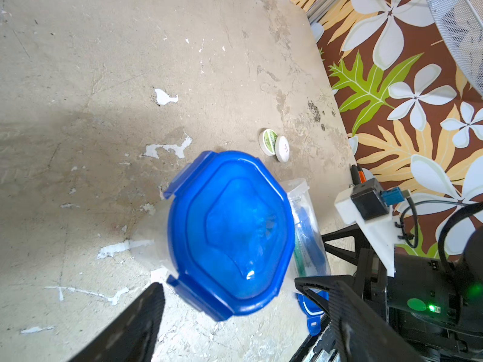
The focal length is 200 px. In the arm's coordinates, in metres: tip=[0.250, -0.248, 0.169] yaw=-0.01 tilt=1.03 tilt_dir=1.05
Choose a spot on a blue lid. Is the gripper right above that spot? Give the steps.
Blue lid: pixel (231, 232)
Going straight down, the gripper lands at: (237, 292)
Error right in the image: about -0.005 m
Error up in the image: about 0.028 m
Image right, in the arm's axes = (cos(yaw), sin(yaw)) = (cos(-0.01), sin(-0.01)) = (1.000, -0.010)
Image up, in the arm's axes = (-sin(yaw), cos(yaw)) = (0.010, 1.000)
Move = error right * image right + error up * image up = -0.005 * (1.000, -0.010) + 0.028 * (0.010, 1.000) = (-0.005, 0.028) m
New position = tip + move = (0.250, -0.248) + (-0.005, 0.028) = (0.245, -0.220) m
Distance to move = sqrt((-0.005)^2 + 0.028^2) = 0.028 m
Lined up (within 0.02 m)? 0.028 >= 0.02, so no
